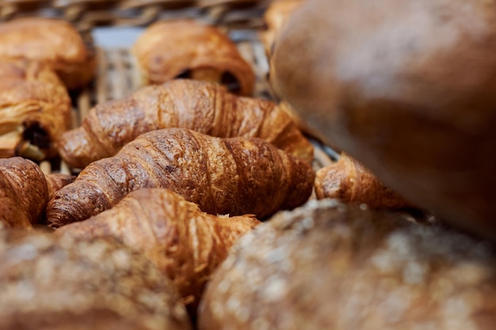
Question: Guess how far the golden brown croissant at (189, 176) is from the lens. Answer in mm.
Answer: 462 mm

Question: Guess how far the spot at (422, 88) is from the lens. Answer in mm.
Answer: 334 mm

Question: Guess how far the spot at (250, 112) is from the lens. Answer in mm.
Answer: 547 mm

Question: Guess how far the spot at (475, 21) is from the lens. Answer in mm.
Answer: 341 mm

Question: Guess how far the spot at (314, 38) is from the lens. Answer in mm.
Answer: 366 mm

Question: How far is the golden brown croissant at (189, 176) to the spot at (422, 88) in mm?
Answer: 164 mm

